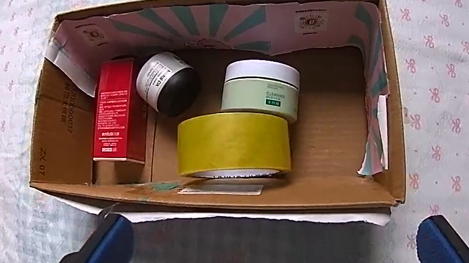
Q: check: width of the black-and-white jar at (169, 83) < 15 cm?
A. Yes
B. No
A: A. Yes
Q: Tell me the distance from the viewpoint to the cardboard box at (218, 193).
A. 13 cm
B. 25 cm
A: B. 25 cm
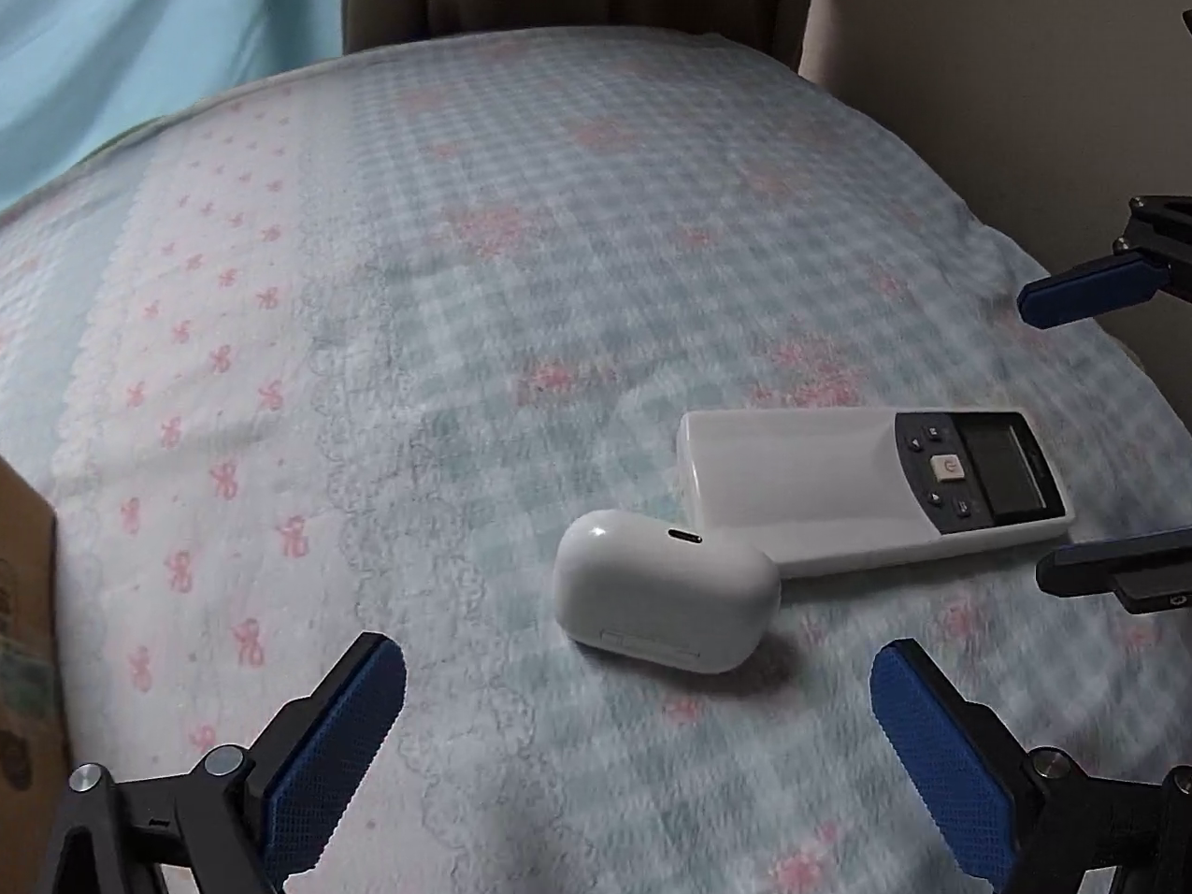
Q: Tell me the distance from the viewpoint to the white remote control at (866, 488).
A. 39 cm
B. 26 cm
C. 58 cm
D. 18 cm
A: D. 18 cm
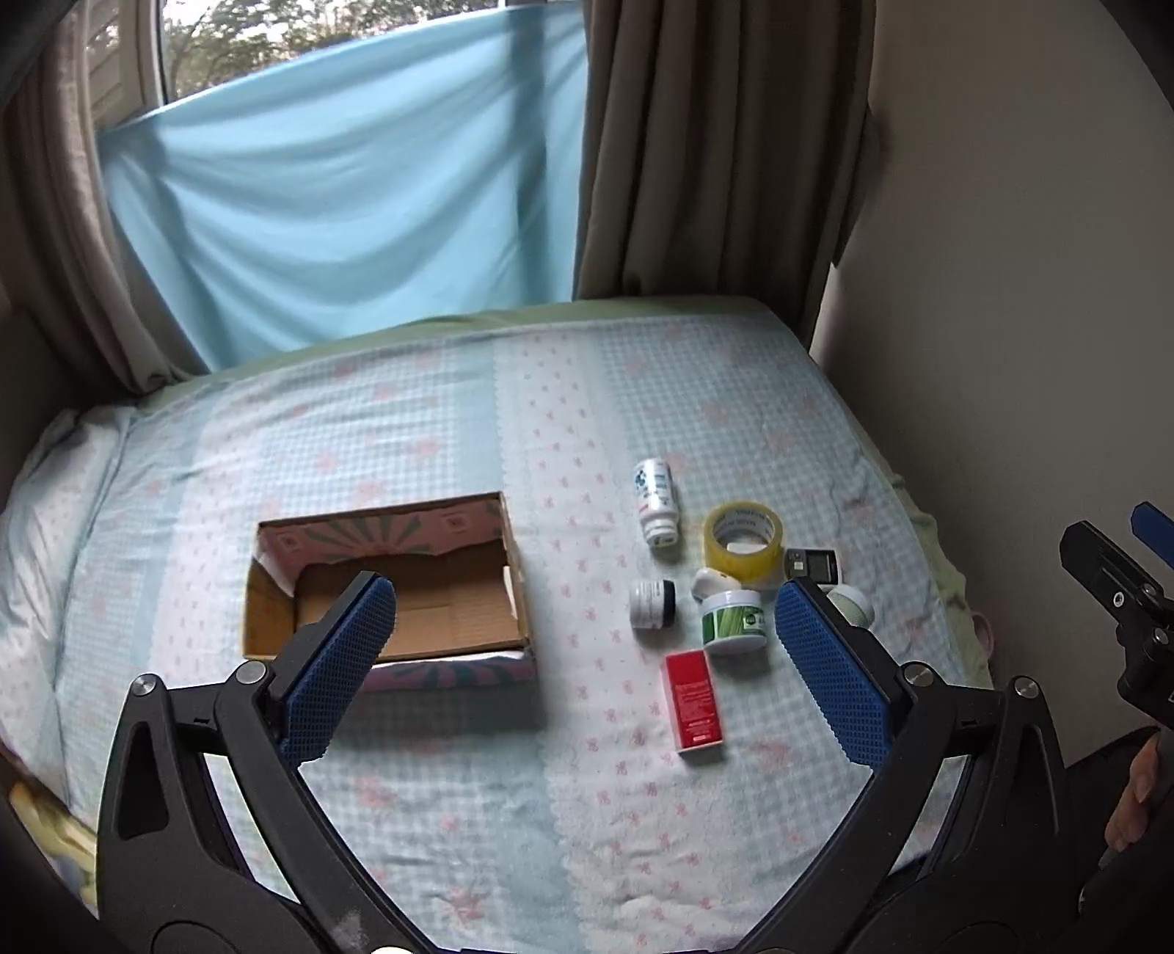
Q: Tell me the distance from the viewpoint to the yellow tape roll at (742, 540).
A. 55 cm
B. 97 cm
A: A. 55 cm
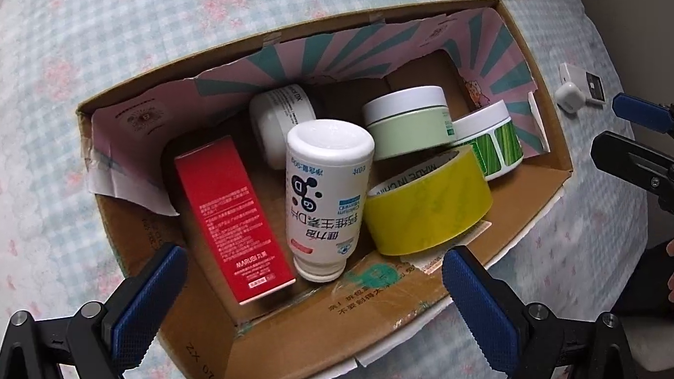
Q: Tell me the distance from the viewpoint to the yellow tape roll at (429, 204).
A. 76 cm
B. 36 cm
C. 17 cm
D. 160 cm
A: C. 17 cm
